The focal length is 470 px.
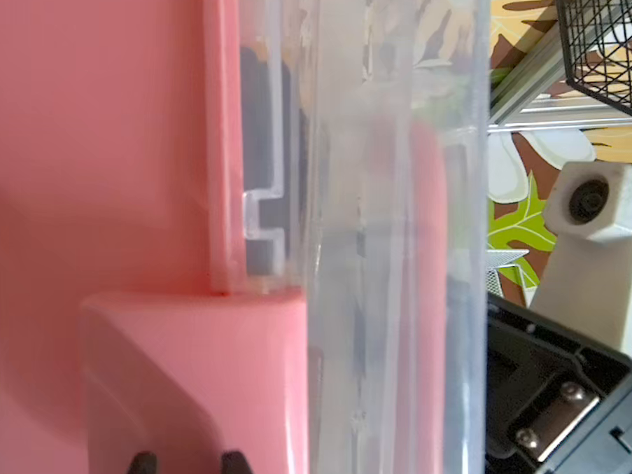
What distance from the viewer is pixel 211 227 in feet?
0.34

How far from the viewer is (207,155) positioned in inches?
4.01

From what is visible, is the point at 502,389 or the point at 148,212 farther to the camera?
the point at 502,389

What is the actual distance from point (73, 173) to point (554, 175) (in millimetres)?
766

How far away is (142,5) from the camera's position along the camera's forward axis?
0.10m

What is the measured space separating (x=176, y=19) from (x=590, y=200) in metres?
0.20

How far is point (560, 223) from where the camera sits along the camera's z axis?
0.25m

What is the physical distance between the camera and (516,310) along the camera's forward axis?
0.19 metres

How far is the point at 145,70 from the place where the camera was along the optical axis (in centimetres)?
10.1

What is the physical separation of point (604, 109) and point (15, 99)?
0.81 metres

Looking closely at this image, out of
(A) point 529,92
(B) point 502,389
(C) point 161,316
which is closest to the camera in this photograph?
(C) point 161,316

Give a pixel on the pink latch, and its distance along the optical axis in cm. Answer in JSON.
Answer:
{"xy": [192, 368], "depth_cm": 9.4}

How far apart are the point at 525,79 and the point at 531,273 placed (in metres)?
0.24

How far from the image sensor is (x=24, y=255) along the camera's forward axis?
0.10m

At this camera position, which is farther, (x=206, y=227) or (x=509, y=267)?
(x=509, y=267)

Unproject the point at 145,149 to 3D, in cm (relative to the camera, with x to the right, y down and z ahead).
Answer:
(-4.0, -1.9, 10.4)

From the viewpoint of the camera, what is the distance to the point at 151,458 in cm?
8.6

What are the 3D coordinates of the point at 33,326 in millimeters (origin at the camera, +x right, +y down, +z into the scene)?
(-71, 22, 107)
